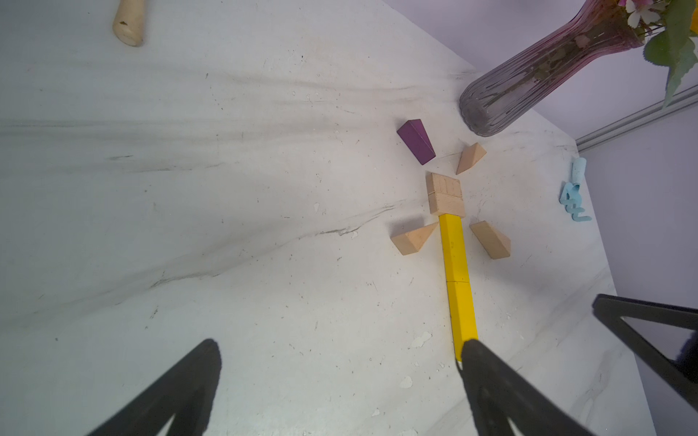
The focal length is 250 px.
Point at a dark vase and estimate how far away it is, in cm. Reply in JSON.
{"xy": [507, 91], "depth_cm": 42.2}
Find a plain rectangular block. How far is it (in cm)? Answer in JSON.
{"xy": [413, 132], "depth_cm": 34.9}
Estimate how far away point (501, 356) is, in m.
0.341
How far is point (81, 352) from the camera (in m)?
0.166
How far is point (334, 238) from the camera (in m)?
0.273
